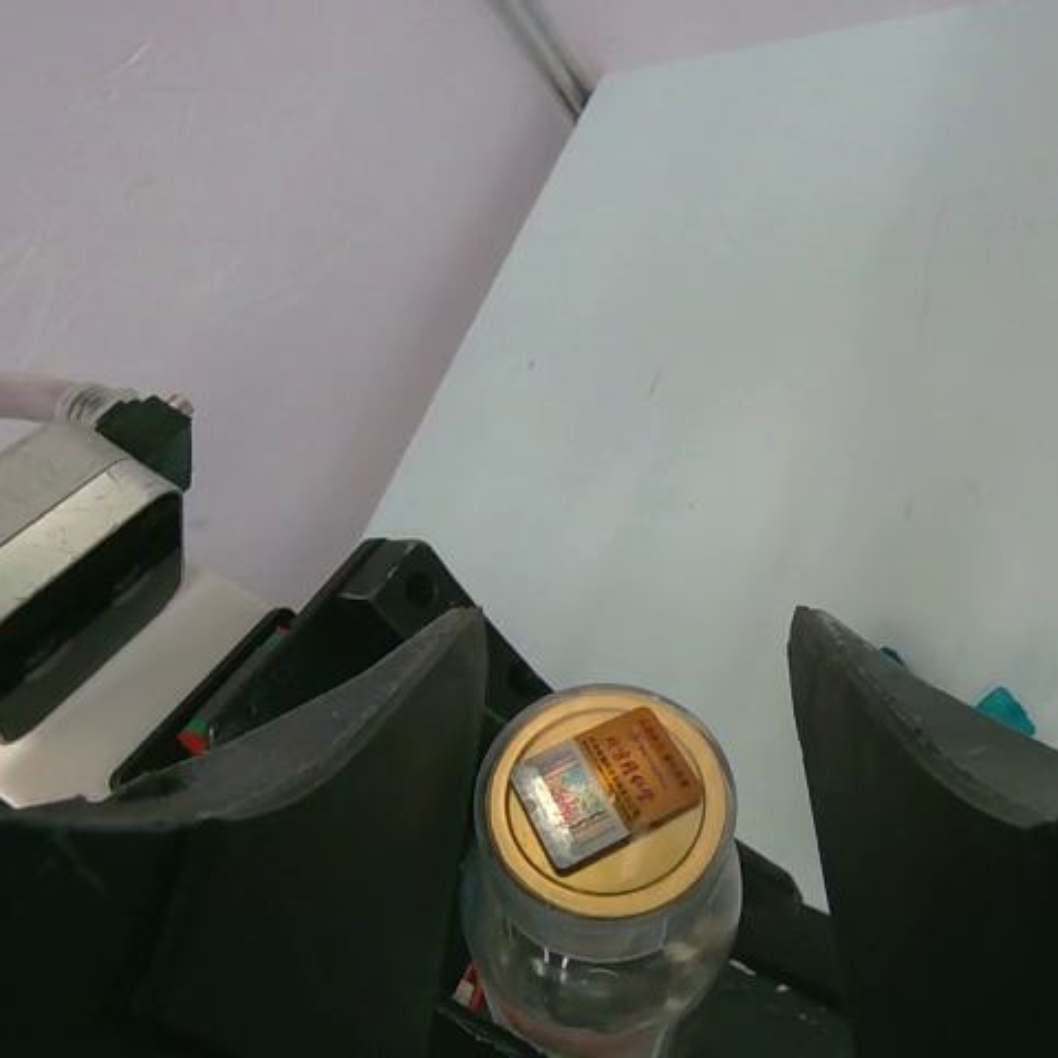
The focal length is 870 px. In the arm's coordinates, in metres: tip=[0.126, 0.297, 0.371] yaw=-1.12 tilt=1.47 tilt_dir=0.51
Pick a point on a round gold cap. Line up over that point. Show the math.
Round gold cap: pixel (649, 871)
Spot straight below the gripper: (1027, 908)
Error right in the picture ≈ 0.001 m
Error up in the picture ≈ -0.039 m, after correcting for the viewing angle (in raw pixels, the point is above the landing spot)
Picture right, in the arm's axes = (cos(yaw), sin(yaw)) = (cos(-1.12), sin(-1.12)) = (0.436, -0.900)
Picture up, in the arm's axes = (-sin(yaw), cos(yaw)) = (0.900, 0.436)
Move = error right · picture right + error up · picture up = 0.001 · (0.436, -0.900) + (-0.039) · (0.900, 0.436) = (-0.035, -0.018) m
Target = tip + move = (0.126, 0.297) + (-0.035, -0.018) = (0.091, 0.279) m
Distance to move = √((-0.035)² + (-0.018)²) = 0.039 m
Lined up to begin with (within 0.02 m)? 0.039 ≥ 0.02, so no
